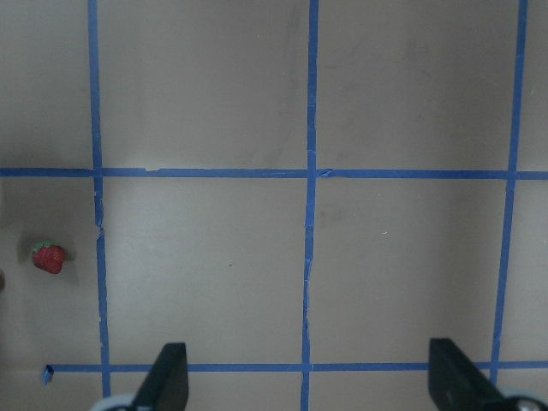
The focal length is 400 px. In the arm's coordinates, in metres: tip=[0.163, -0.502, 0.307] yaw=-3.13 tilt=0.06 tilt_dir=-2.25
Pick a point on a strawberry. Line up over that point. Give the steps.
Strawberry: pixel (48, 254)
Spot straight below the gripper: (279, 240)
Offset right in the image ≈ -0.252 m
Offset up in the image ≈ -0.004 m
Image right, in the arm's axes = (cos(yaw), sin(yaw)) = (cos(-3.13), sin(-3.13)) = (-1.000, -0.012)
Image up, in the arm's axes = (-sin(yaw), cos(yaw)) = (0.012, -1.000)
Move = offset right · image right + offset up · image up = -0.252 · (-1.000, -0.012) + (-0.004) · (0.012, -1.000) = (0.252, 0.007) m
Goal = tip + move = (0.163, -0.502) + (0.252, 0.007) = (0.415, -0.495) m
Distance to move = √(0.252² + 0.007²) = 0.252 m
Lined up before the move (within 0.02 m)? 0.252 ≥ 0.02, so no
